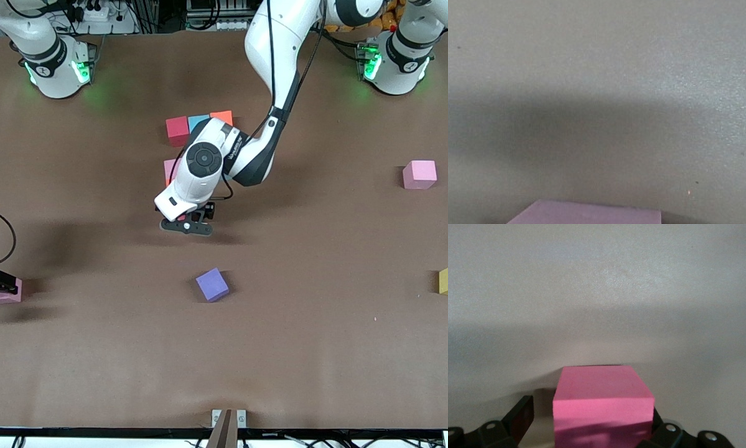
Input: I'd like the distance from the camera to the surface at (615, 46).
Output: Its depth is about 19.4 centimetres.
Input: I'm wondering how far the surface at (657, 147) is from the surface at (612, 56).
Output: 4.9 centimetres
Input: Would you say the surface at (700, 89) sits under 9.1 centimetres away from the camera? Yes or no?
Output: No.
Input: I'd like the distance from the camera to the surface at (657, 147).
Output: Around 19.1 centimetres.
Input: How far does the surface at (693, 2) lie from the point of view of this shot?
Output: The surface at (693, 2) sits about 18.9 centimetres away.
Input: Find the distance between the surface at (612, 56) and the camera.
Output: Its depth is about 19.4 centimetres.
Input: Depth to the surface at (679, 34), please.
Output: It's roughly 19.0 centimetres from the lens.
